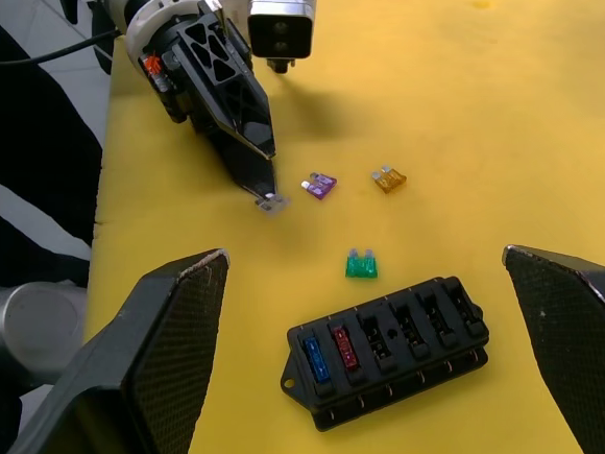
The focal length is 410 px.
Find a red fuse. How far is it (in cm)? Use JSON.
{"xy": [341, 336], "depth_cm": 21.1}
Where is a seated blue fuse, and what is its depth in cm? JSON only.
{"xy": [315, 358], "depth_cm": 20.4}
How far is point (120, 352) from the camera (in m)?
0.061
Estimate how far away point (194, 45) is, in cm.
23.5
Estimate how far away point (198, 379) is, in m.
0.081
